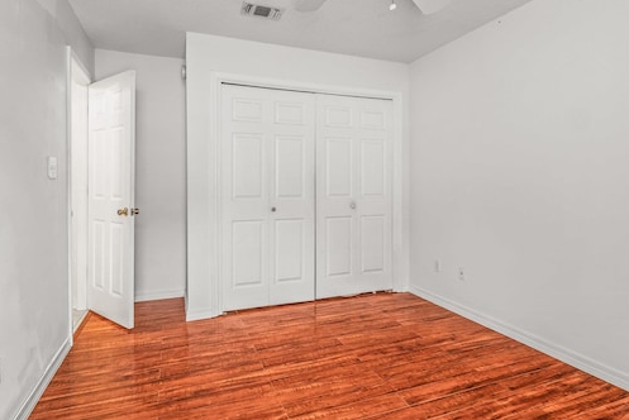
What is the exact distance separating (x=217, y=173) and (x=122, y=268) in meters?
1.10

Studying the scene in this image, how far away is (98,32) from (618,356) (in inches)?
176

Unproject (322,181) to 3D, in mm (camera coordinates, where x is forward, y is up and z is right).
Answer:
(3674, 294, 76)

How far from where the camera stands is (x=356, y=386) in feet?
7.14

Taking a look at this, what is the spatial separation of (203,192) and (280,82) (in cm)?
125

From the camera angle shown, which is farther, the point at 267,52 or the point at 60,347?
the point at 267,52

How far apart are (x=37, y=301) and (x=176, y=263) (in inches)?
72.0

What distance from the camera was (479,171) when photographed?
3103 millimetres

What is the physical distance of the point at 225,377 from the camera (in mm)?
2280

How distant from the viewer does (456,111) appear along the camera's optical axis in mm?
3307

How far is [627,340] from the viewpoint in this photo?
2169 mm

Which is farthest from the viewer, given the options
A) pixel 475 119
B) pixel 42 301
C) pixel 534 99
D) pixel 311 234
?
pixel 311 234

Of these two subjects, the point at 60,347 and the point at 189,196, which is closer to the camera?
the point at 60,347

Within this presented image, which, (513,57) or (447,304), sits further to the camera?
(447,304)

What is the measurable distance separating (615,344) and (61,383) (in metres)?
3.27

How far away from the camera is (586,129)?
230cm

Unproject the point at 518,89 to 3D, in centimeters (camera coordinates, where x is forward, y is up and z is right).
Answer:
(271, 91, 153)

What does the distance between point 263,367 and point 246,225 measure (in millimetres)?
1380

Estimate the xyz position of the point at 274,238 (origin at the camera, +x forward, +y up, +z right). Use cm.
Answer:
(354, -27, -39)

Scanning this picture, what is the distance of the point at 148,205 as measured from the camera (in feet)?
12.2

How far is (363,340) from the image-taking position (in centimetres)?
279

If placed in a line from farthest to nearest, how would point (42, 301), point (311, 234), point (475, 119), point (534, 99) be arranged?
point (311, 234) > point (475, 119) > point (534, 99) > point (42, 301)

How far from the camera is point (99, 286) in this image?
10.7 ft
